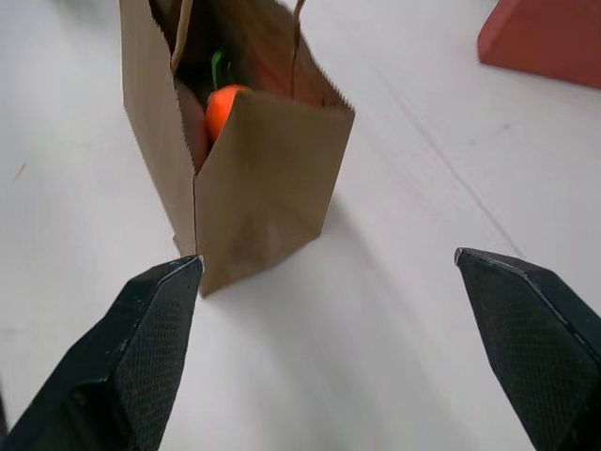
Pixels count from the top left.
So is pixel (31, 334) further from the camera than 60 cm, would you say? No.
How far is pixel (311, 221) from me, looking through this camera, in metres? About 0.261 m.
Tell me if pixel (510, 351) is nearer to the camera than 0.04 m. No.
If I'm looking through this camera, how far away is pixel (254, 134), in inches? I'd estimate 6.5 in.
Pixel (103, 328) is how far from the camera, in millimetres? 65 mm, roughly.
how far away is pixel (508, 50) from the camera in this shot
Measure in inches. I'd estimate 16.1 in.
